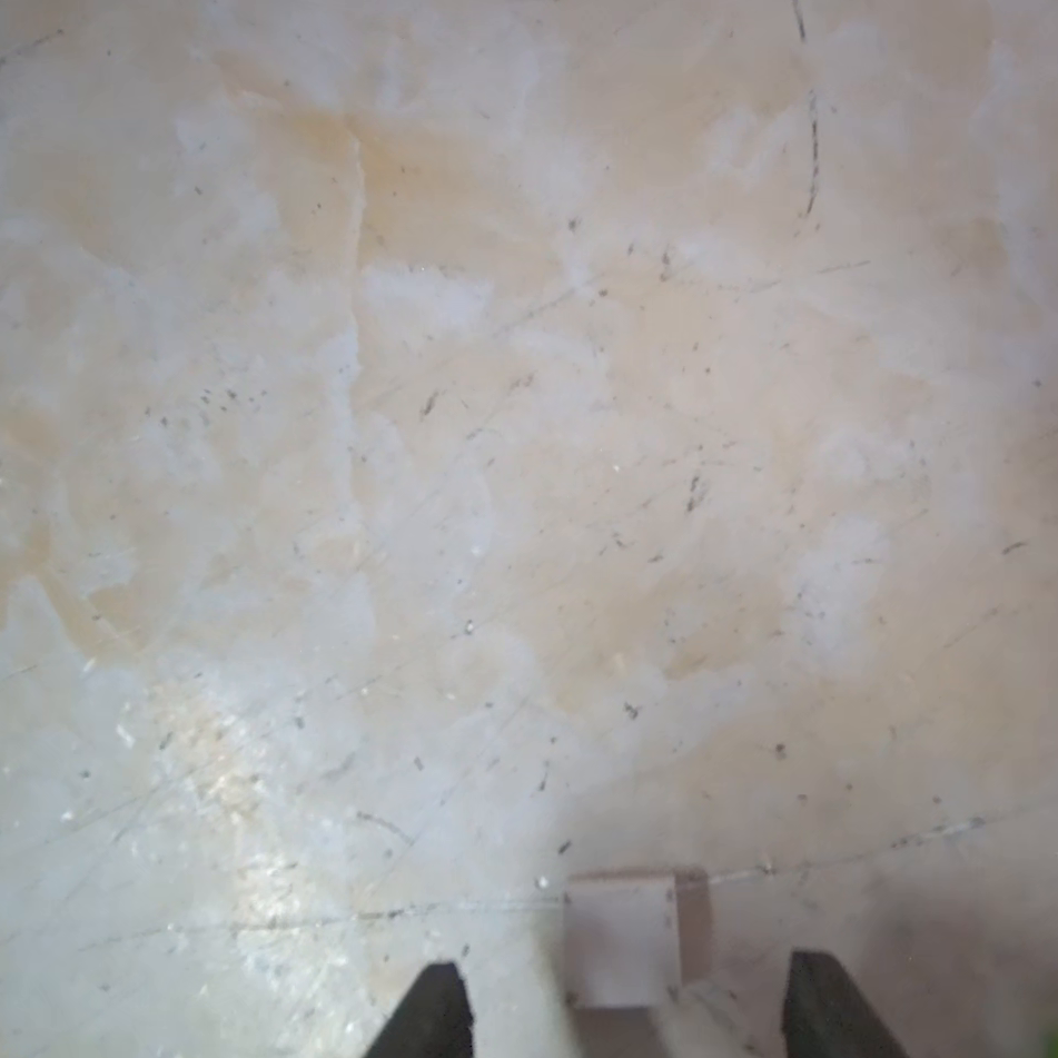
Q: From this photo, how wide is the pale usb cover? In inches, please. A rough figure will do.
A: 1
